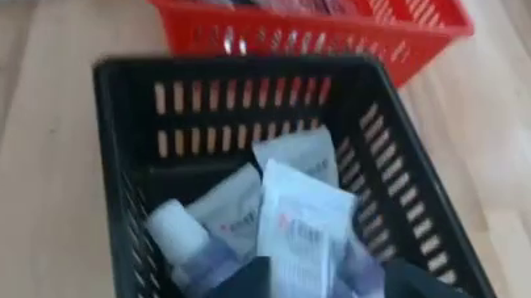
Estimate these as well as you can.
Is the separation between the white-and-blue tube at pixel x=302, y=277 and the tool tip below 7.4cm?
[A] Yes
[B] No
[A] Yes
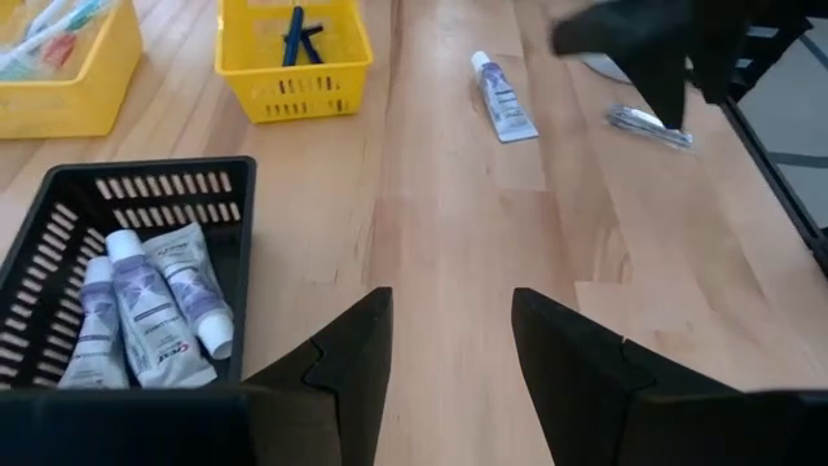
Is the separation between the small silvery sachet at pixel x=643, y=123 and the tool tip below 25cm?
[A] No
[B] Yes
[A] No
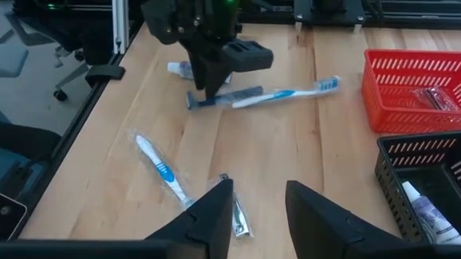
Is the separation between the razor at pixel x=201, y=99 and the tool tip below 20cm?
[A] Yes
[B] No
[B] No
